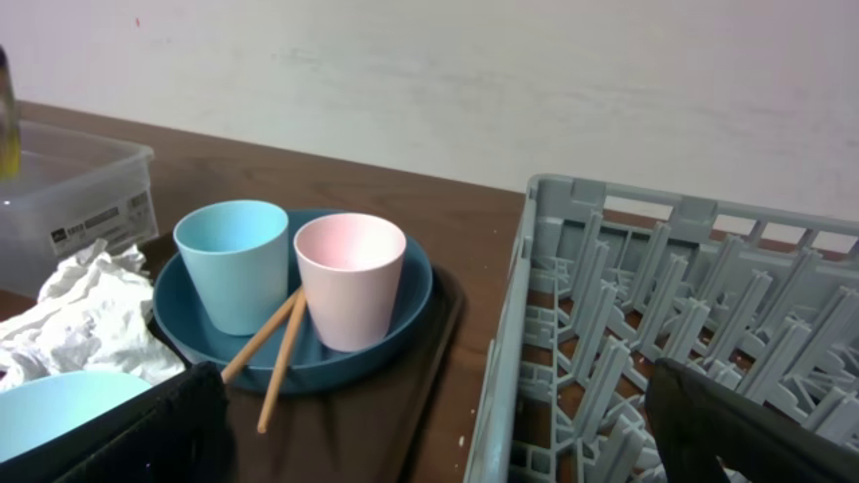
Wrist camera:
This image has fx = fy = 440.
Sideways, where's the dark-blue dish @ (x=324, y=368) compared to the fingertips (cm)? Positive means left.
=> 6.3
Measure the gap from the fingertips to the light-blue cup @ (x=231, y=236). In cm, please.
=> 28.2
How far does the pink cup @ (x=350, y=243) sit to either side of the jaws (cm)? Count left as positive.
=> 5.7
